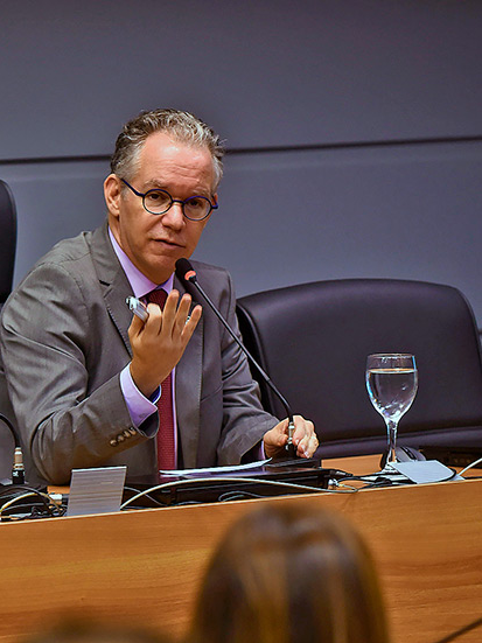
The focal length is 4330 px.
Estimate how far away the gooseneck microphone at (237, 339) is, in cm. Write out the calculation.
Edge pixels: (181, 259), (297, 449)
Actual size across the line of sight: about 33.7 cm
Apparent size = sqrt((297 - 181)^2 + (449 - 259)^2) = 223 px
Depth = focal length * actual size / apparent size = 4330 * 33.7 / 223 = 654.4 cm
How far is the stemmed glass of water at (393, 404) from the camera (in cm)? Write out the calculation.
Edge pixels: (389, 353), (389, 469)
Actual size across the line of sight: about 16.6 cm
Apparent size = 469 - 353 = 116 px
Depth = focal length * actual size / apparent size = 4330 * 16.6 / 116 = 619.6 cm
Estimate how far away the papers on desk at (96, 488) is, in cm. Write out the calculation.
Edge pixels: (69, 491), (123, 491)
Actual size across the line of sight: about 7.5 cm
Apparent size = 123 - 69 = 54 px
Depth = focal length * actual size / apparent size = 4330 * 7.5 / 54 = 601.4 cm
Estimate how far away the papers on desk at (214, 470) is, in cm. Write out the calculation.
Edge pixels: (160, 476), (265, 465)
Actual size across the line of sight: about 15.2 cm
Apparent size = sqrt((265 - 160)^2 + (476 - 465)^2) = 106 px
Depth = focal length * actual size / apparent size = 4330 * 15.2 / 106 = 620.9 cm
